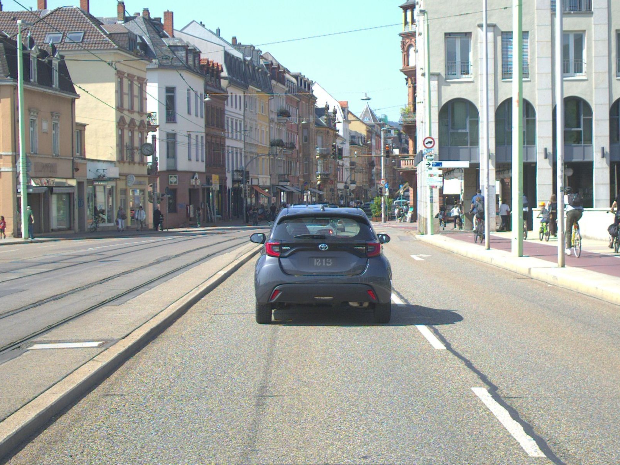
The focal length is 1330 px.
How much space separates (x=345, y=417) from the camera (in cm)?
957

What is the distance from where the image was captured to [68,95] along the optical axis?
7706 cm

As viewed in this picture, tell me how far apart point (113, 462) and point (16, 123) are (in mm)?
63641

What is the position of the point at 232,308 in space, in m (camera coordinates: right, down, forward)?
(-1.12, 1.10, 19.32)

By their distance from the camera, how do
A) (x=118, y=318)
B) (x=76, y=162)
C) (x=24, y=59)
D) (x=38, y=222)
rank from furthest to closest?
1. (x=76, y=162)
2. (x=24, y=59)
3. (x=38, y=222)
4. (x=118, y=318)

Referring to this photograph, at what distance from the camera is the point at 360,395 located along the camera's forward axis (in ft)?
34.8

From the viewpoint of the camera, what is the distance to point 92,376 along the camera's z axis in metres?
11.1

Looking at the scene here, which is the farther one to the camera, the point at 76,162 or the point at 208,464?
the point at 76,162

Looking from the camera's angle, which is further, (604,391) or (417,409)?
(604,391)

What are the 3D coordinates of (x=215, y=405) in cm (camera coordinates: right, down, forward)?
(-71, 130, 1001)

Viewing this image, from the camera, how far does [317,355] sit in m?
13.4

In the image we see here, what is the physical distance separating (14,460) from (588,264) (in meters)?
22.6

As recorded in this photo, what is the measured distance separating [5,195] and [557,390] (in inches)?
2425

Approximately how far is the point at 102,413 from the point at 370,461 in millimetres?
2524

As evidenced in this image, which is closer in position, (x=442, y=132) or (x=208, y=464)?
(x=208, y=464)

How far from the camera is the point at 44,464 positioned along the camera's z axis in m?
7.80

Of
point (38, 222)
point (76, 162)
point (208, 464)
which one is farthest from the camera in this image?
point (76, 162)

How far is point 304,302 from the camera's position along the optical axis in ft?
53.8

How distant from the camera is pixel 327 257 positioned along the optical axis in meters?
16.3

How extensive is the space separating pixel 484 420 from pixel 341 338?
5717mm

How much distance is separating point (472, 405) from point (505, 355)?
3.32 m

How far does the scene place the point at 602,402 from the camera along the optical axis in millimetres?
10204

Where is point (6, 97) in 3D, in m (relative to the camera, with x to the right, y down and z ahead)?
(-15.88, -7.03, 69.70)
